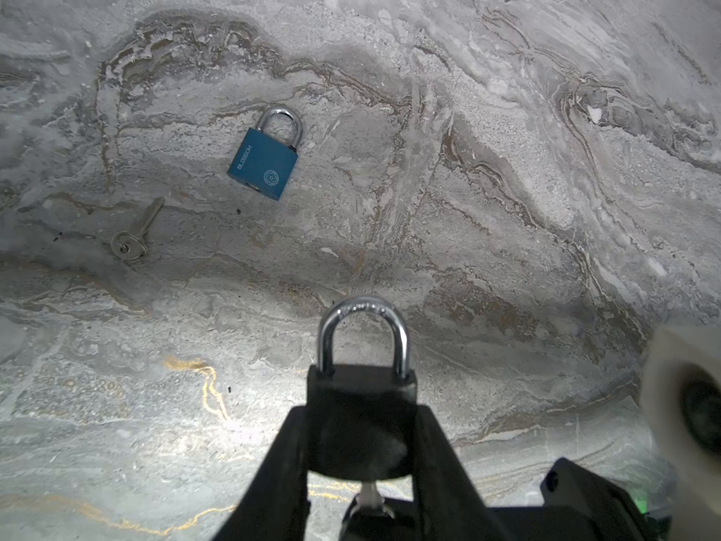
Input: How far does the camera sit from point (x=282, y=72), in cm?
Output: 22.5 centimeters
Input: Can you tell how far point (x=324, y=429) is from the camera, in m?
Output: 0.083 meters
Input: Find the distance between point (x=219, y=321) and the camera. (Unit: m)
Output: 0.210 meters
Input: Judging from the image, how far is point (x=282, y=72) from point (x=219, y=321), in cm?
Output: 17.8 centimeters
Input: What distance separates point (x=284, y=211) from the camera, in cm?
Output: 22.4 centimeters
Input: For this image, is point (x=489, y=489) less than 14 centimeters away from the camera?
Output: no
